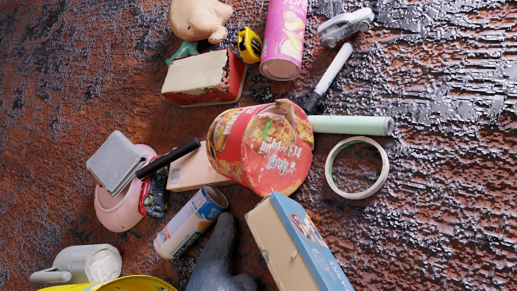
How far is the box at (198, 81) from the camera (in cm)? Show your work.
Endpoints: (164, 82), (246, 73)
Real span: about 15.8 cm
Span in the image = sqrt((246 - 164)^2 + (82 - 73)^2) = 82 px
Focal length: about 370 px
Distance from the camera = focal length * real span / span in the image = 370 * 15.8 / 82 = 71.3 cm
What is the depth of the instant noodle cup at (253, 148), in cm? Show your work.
Endpoints: (206, 148), (314, 148)
Real span: about 15.9 cm
Span in the image = 314 - 206 = 108 px
Distance from the camera = focal length * real span / span in the image = 370 * 15.9 / 108 = 54.5 cm
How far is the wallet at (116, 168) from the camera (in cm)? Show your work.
Endpoints: (135, 145), (97, 184)
Real span: about 10.8 cm
Span in the image = sqrt((135 - 97)^2 + (184 - 145)^2) = 54 px
Distance from the camera = focal length * real span / span in the image = 370 * 10.8 / 54 = 74.0 cm
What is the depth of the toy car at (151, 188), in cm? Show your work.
Endpoints: (160, 168), (159, 218)
Real span: about 9.4 cm
Span in the image = sqrt((160 - 159)^2 + (218 - 168)^2) = 50 px
Distance from the camera = focal length * real span / span in the image = 370 * 9.4 / 50 = 69.6 cm
